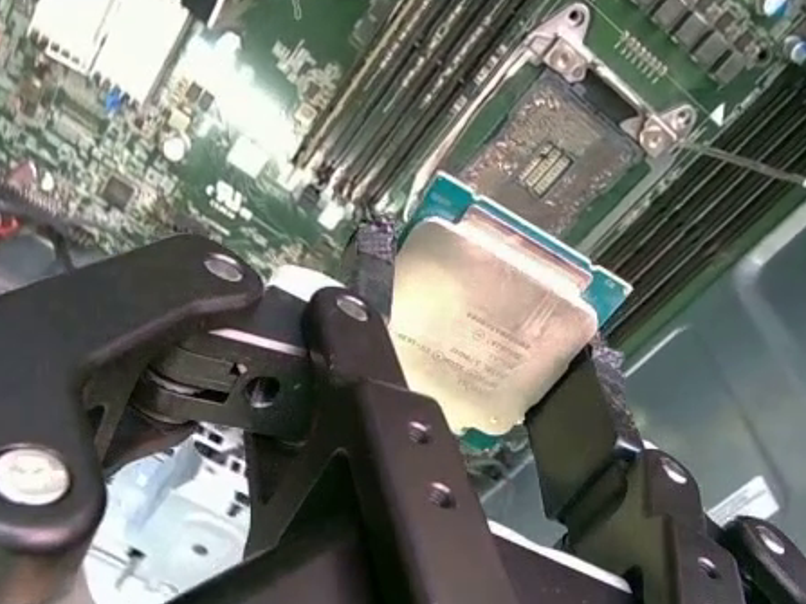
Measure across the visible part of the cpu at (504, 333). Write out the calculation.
True size ≈ 4.2 cm
Opposite edges: (393, 264), (564, 371)
Size in pixels = √((564 - 393)² + (371 - 264)²) = 202 px
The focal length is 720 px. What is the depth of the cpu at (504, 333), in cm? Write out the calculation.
Depth = focal length · true size / size in pixels = 720 · 4.2 / 202 = 15.0 cm
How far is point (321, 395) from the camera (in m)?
0.096
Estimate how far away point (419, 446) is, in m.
0.084
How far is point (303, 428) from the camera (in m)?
0.110
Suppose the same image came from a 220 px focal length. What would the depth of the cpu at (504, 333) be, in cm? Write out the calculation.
Depth = focal length · true size / size in pixels = 220 · 4.2 / 202 = 4.6 cm
